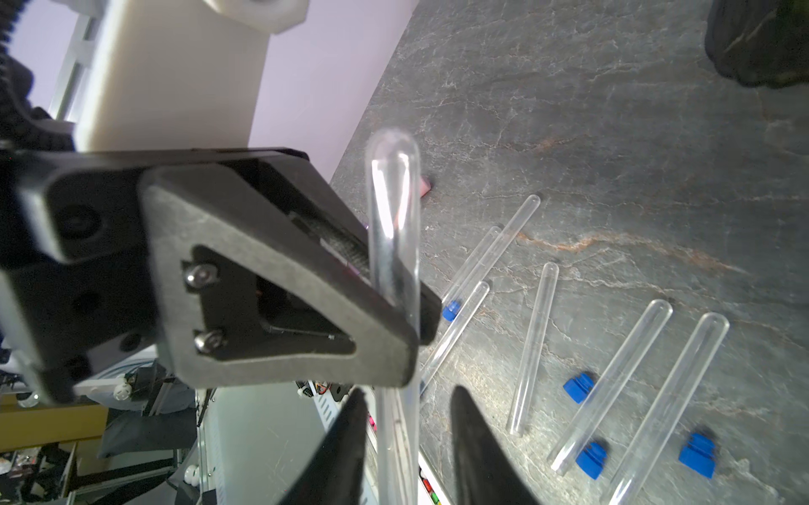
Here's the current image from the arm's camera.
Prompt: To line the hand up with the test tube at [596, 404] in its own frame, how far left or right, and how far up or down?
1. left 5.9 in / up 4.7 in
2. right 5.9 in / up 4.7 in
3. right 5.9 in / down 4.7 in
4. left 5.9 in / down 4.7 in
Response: 3. right 5.9 in / down 4.7 in

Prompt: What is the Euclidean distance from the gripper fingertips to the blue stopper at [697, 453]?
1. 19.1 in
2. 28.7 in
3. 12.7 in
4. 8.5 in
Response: 4. 8.5 in

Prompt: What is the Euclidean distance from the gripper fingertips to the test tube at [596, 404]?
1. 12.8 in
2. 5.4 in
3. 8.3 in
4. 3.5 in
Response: 3. 8.3 in

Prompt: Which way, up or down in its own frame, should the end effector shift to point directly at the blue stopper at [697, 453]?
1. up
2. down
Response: 2. down

